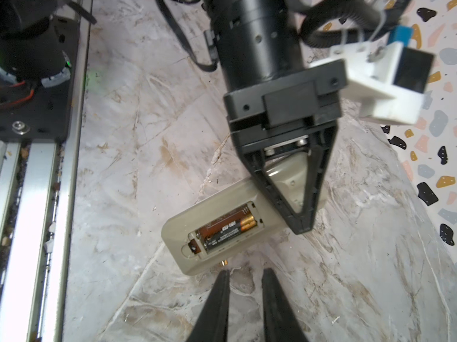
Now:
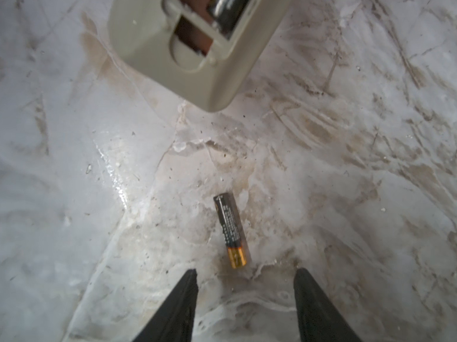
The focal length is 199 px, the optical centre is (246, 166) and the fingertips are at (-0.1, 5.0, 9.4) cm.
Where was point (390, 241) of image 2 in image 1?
[293, 263]
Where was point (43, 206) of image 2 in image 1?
[128, 224]
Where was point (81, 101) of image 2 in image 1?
[156, 176]
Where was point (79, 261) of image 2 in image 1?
[141, 256]
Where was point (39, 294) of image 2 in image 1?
[117, 272]
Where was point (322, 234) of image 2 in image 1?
[262, 256]
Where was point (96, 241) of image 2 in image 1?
[152, 246]
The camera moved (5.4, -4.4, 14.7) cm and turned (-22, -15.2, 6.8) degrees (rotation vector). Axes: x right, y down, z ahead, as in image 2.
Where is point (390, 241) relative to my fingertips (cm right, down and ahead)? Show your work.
Match in image 1: (293, 263)
Lens distortion: small, but non-square pixels can throw off triangulation
Estimated depth ≈ 14.4 cm
Right of the camera ≈ 10.4 cm
Down from the camera ≈ 5.1 cm
From the fingertips = (right, down, depth) - fingertips = (10.4, 5.1, 14.4) - (-0.1, 5.0, 9.4) = (10.5, 0.1, 5.0) cm
Between the fingers? no
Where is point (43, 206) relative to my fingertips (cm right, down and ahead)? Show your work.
Match in image 1: (128, 224)
Lens distortion: small
With the camera's turn undone = (128, 224) rotated by (22, 15.2, -6.8) degrees = (197, 153)
Disparity in x = 197 - 43 = 154 px
Pixels from centre = 197 - 246 = -49 px
Depth = (focal length * move right - pixels from centre * move ahead) / disparity = (199 * 5.4 - (-49) * 14.7) / 154 = (1074.6 - (-720.3)) / 154 = 1794.9 / 154 = 11.7 cm
Right of the camera = (x - centre x) * depth / focal length = (43 - 246) * 11.7 / 199 = -11.9 cm
Down from the camera = (y - centre y) * depth / focal length = (206 - 166) * 11.7 / 199 = 2.4 cm
From the fingertips = (right, down, depth) - fingertips = (-11.9, 2.4, 11.7) - (-0.1, 5.0, 9.4) = (-11.8, -2.6, 2.3) cm
Between the fingers? no
